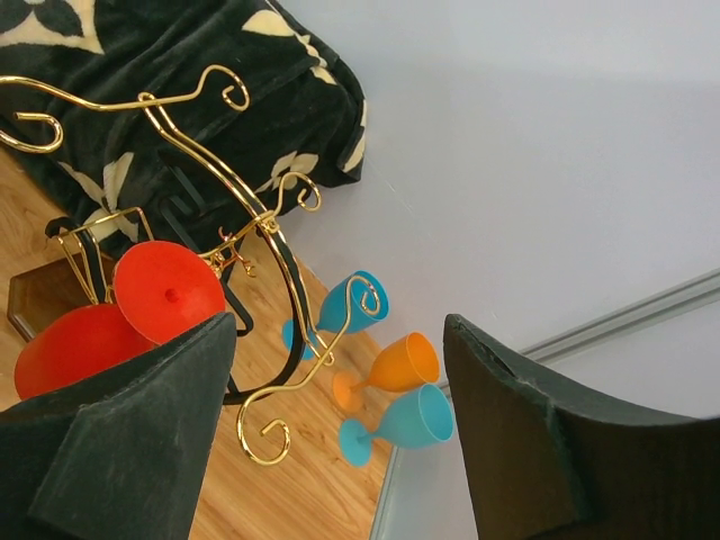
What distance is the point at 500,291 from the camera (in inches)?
30.04

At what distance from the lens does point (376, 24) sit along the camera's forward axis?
614 millimetres

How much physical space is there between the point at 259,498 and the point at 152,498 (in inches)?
20.59

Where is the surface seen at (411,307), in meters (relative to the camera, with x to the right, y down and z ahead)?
(0.103, 0.077, 0.832)

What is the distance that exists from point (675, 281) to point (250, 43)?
27.32 inches

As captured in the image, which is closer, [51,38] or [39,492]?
[39,492]

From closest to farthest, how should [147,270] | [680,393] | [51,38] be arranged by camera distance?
[147,270]
[51,38]
[680,393]

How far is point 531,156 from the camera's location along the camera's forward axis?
2.104ft

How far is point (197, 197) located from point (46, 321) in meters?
0.238

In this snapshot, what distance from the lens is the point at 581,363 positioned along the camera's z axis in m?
0.711

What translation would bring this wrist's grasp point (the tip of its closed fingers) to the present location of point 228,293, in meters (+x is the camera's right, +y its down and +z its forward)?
(-0.110, 0.004, 0.249)

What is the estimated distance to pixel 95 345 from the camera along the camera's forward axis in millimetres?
308

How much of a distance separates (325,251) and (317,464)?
36.8 cm

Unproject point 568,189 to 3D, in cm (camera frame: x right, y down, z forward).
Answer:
(31.6, -11.6, 64.9)

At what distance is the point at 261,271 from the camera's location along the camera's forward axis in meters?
0.748

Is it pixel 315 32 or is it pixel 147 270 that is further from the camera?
pixel 315 32

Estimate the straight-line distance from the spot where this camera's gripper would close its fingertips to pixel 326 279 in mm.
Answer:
707

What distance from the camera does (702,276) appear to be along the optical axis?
2.143 feet

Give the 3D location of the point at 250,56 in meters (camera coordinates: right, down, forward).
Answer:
(-0.117, -0.231, 0.478)

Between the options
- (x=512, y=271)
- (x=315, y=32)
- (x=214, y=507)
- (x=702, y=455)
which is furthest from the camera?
(x=512, y=271)

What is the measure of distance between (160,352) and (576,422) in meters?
0.089

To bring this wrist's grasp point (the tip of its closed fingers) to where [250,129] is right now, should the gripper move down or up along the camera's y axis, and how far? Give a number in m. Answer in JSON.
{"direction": "up", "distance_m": 0.176}

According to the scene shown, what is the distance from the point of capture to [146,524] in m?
0.087

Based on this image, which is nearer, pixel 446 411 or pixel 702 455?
pixel 702 455

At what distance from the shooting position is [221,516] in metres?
0.500

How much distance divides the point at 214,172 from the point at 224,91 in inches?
4.89

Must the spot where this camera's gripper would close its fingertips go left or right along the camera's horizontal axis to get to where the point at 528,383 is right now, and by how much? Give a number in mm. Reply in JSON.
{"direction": "right", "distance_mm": 41}
